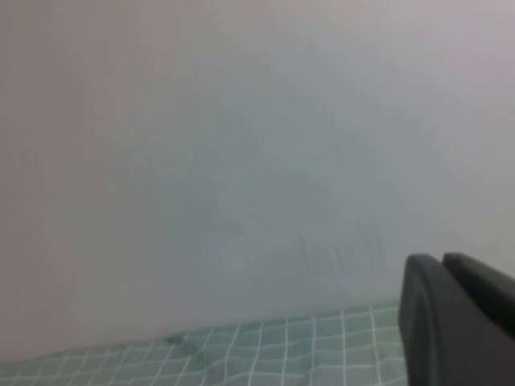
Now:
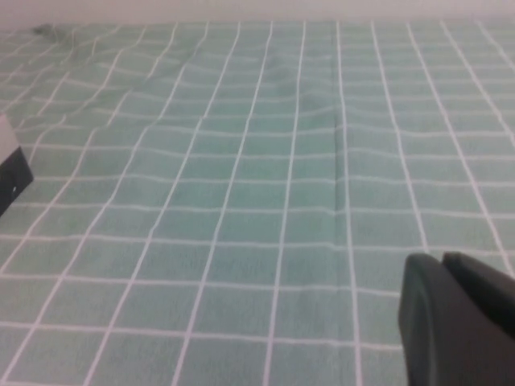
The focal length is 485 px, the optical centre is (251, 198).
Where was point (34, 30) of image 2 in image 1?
[167, 340]
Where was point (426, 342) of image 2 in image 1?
on the gripper
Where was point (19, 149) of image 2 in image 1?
out of view
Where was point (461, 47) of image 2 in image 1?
out of view
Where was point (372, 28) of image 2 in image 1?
hidden
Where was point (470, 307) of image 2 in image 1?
on the gripper
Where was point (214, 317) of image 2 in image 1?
out of view
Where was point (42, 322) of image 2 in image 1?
out of view
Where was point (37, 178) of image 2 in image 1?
out of view
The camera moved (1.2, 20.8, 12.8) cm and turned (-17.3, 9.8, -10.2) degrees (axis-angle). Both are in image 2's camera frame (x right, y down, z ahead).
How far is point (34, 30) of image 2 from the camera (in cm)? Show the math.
In image 1: (167, 340)
Lens distortion: small
Without the rotation = (167, 340) rotated by (17.3, -9.8, 10.2) degrees = (71, 169)
Parallax in y = 169 − 30 = 139 px
Pixels from centre = 169 − 198 = -29 px
Depth = (focal length × move down − pixels from centre × move ahead) ÷ parallax = (485 × 20.8 − (-29) × 12.8) ÷ 139 = (10088 − (-371.2)) ÷ 139 = 10459.2 ÷ 139 = 75.2 cm
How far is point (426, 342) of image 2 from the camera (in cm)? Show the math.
In image 1: it moves with the camera, so can't triangulate
Estimated depth ≈ 9.8 cm
